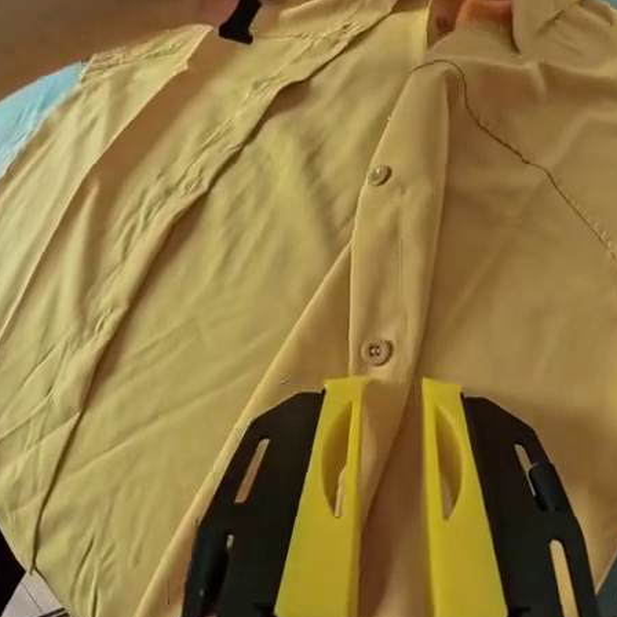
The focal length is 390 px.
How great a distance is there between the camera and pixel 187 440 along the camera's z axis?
0.722 feet

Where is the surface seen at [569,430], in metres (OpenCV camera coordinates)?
(0.139, 0.061, 0.168)

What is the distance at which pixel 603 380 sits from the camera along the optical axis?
0.566 feet

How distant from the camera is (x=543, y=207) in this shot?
0.23m

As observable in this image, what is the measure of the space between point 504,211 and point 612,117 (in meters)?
0.16

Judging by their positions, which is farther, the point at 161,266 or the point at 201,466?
the point at 161,266

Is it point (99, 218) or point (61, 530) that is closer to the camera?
point (61, 530)

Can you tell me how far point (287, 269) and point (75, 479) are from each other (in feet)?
0.67

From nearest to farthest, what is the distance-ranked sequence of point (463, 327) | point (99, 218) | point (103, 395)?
1. point (463, 327)
2. point (103, 395)
3. point (99, 218)

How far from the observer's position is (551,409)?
17.5 centimetres

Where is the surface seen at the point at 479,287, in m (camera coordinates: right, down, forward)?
(0.099, -0.015, 0.212)

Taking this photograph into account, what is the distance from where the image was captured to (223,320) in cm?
24.6

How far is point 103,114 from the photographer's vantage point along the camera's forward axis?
0.38 meters

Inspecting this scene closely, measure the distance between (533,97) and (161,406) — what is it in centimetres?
35.2

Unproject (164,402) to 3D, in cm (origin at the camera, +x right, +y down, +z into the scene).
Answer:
(-9.2, 5.5, 23.4)

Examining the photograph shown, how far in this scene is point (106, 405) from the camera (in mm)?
245

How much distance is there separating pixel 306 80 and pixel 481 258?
0.22 meters

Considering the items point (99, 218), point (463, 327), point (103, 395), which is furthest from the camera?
point (99, 218)

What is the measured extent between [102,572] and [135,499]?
5.9cm

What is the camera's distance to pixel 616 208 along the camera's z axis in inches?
8.44

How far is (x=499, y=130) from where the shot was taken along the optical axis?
0.25m

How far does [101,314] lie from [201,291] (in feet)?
0.28

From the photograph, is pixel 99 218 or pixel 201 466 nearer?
pixel 201 466
